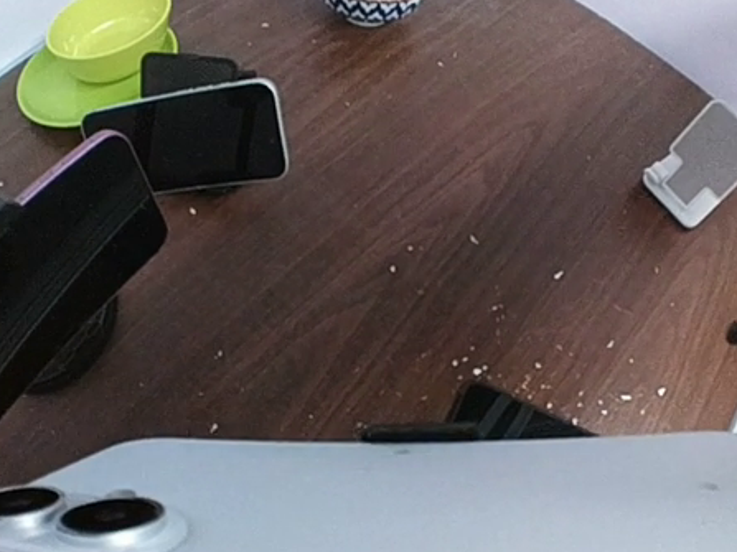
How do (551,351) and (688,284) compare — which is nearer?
(551,351)

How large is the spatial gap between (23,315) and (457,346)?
0.853 feet

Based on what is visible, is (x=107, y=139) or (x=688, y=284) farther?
(x=688, y=284)

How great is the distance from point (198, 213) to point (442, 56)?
27.5 centimetres

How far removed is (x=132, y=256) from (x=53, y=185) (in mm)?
59

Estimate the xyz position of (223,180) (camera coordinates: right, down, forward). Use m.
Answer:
(-0.101, -0.068, 0.376)

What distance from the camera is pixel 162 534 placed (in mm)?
63

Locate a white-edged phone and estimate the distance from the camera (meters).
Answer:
[208,135], 0.357 meters

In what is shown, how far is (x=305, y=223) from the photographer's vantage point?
1.296ft

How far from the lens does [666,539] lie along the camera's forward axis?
0.056 metres

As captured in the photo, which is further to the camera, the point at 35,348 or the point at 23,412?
the point at 23,412

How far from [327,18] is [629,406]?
1.454 feet

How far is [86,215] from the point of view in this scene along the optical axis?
0.718ft

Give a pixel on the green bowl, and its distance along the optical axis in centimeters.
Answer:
(111, 23), 45.3 centimeters

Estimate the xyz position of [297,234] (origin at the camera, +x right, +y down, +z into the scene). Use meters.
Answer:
(-0.050, -0.029, 0.390)

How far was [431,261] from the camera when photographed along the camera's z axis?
391mm

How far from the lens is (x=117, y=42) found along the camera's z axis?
454 millimetres

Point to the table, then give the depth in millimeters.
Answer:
(497,241), 405 millimeters

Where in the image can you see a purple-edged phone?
(18, 305)

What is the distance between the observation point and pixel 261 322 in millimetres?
356

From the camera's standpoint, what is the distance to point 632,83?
1.731ft
